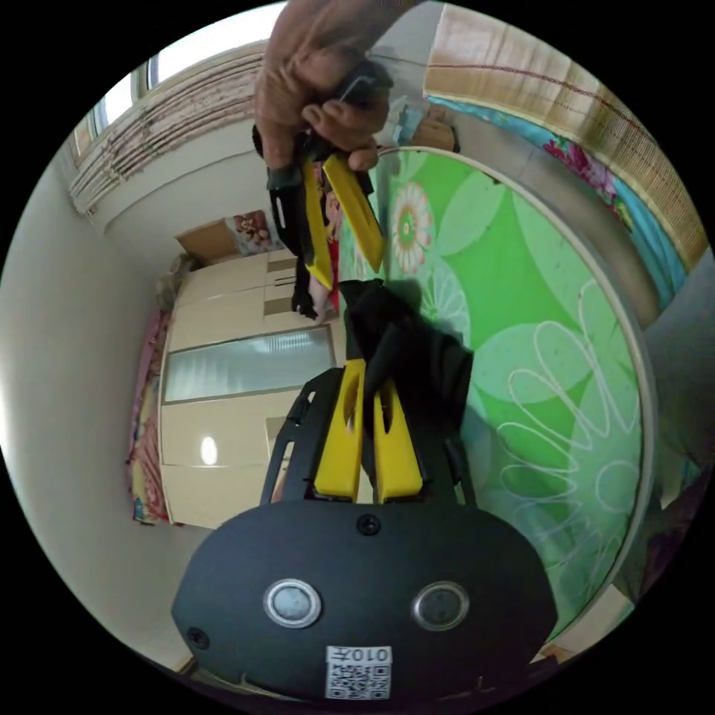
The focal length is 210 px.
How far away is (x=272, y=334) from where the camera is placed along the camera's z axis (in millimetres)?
1484

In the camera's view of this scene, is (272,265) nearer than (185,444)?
No

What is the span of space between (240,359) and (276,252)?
3.467 ft

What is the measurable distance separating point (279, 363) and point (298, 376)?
173 millimetres

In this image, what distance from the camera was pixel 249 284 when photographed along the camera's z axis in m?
1.592

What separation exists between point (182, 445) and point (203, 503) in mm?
464

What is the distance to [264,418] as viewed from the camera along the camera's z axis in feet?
4.279

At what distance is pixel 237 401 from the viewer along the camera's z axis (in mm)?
1319

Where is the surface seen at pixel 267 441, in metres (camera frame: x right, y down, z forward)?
(-0.625, 0.514, 1.261)

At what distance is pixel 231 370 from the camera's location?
137.8 cm

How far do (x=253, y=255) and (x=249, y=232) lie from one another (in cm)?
26.8

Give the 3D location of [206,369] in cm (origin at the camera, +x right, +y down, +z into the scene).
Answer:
(-119.1, 3.7, 136.0)

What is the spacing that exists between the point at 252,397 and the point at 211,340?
614 mm

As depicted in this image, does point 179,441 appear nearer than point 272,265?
Yes

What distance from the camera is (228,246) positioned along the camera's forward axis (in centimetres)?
165.8

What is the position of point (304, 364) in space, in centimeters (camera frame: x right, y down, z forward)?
(-39.6, 0.2, 144.1)

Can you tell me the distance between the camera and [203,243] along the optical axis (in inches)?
59.73

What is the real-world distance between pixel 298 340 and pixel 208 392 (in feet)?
2.640

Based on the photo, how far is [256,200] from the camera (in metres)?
1.355

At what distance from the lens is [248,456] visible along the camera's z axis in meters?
1.211
